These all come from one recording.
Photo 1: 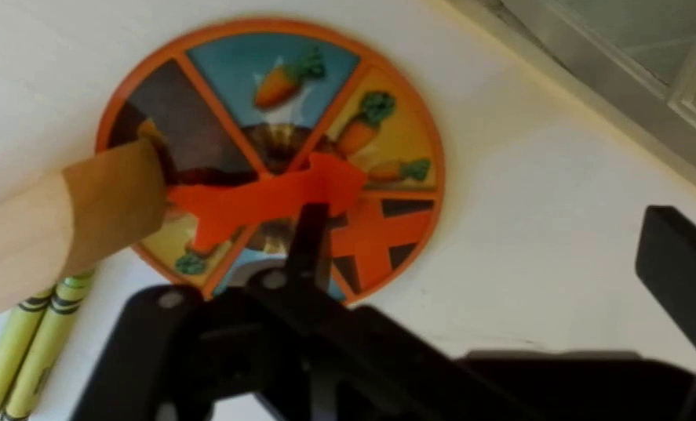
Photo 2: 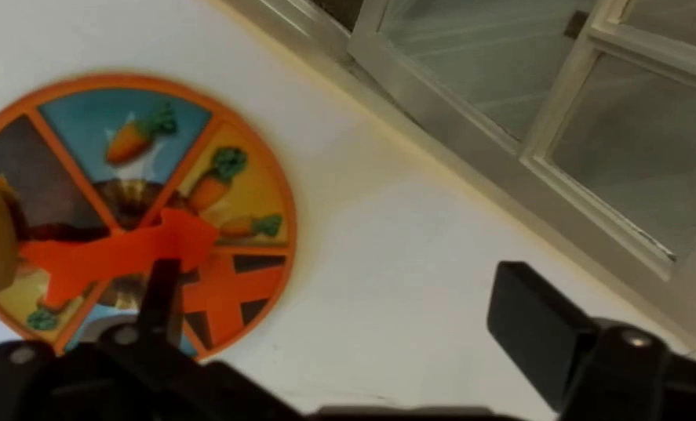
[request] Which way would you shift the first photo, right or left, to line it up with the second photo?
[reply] left
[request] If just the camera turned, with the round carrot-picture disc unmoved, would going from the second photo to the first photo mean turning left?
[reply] yes
